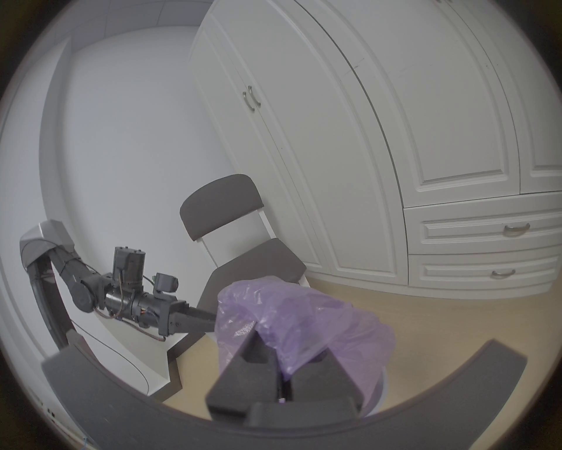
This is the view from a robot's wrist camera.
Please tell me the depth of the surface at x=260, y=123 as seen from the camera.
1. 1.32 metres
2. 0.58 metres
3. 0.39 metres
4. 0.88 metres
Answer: 2
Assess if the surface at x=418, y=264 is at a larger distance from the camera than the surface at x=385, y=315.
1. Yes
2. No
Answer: 2
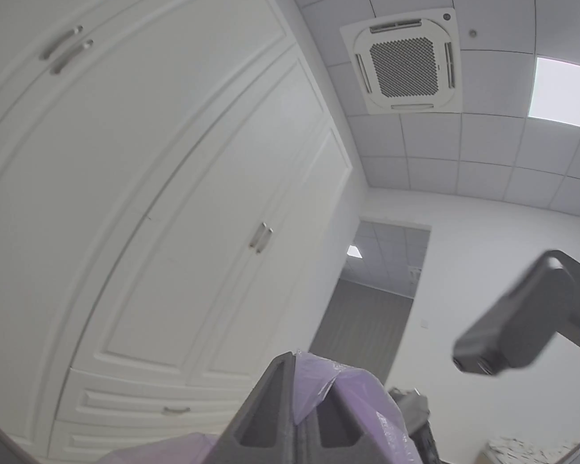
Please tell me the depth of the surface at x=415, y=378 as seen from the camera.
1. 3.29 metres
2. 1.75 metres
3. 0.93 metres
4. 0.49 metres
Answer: 2
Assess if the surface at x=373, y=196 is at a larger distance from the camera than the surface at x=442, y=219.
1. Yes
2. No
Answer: 1
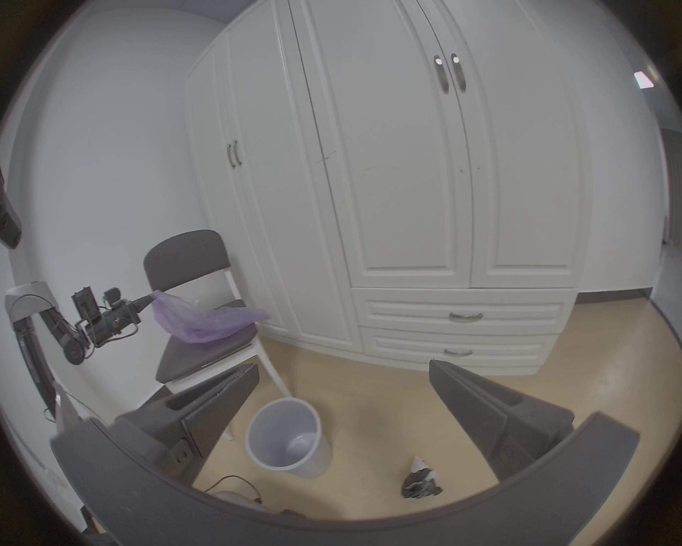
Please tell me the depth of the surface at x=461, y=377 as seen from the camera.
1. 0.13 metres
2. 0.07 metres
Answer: 2
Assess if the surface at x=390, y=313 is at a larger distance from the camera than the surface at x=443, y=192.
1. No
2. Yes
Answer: 2
